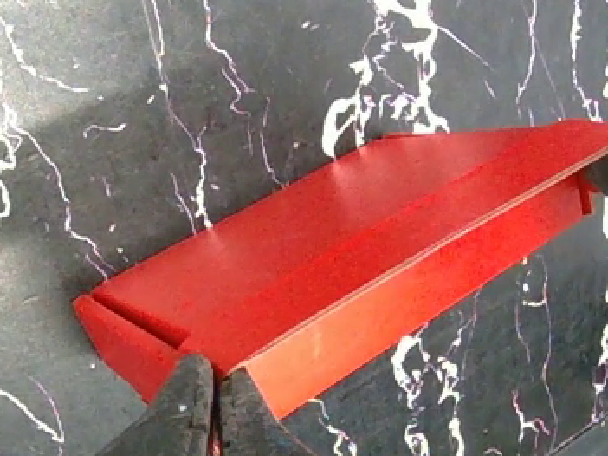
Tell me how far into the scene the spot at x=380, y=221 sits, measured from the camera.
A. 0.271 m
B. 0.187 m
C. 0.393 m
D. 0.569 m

B

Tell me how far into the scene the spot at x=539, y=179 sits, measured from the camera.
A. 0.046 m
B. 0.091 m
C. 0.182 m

C

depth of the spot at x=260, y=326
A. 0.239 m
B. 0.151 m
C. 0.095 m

B

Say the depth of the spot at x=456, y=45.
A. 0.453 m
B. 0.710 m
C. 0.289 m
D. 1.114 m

C

